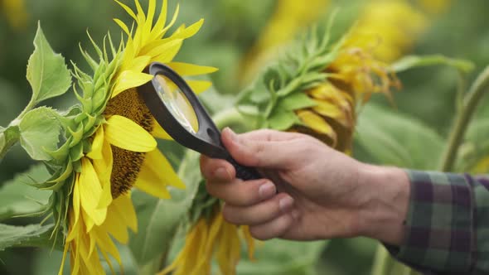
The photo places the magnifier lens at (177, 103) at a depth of 33 inches.
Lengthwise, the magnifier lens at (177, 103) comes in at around 2 inches.
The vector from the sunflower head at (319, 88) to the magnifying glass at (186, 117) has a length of 6 inches.
